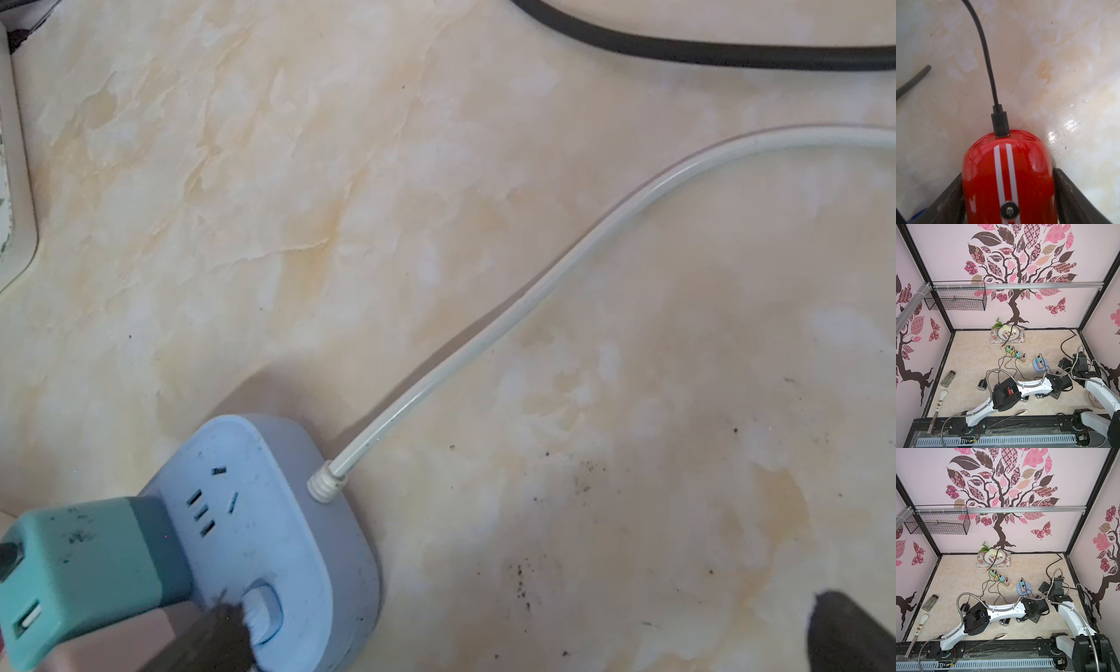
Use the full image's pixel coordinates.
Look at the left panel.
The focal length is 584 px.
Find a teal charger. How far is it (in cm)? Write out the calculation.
Position in the image: (88, 578)
Opposite edges: (53, 508), (106, 626)
Apparent span = sqrt((106 - 53)**2 + (626 - 508)**2) = 129 px
True span ~ 4.0 cm
Depth = focal length * true span / apparent span = 584 * 4.0 / 129 = 18.1 cm
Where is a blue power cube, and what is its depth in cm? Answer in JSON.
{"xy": [276, 565], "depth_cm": 20.1}
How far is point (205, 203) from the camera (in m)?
0.298
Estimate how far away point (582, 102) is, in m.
0.228
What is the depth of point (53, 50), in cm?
38.2
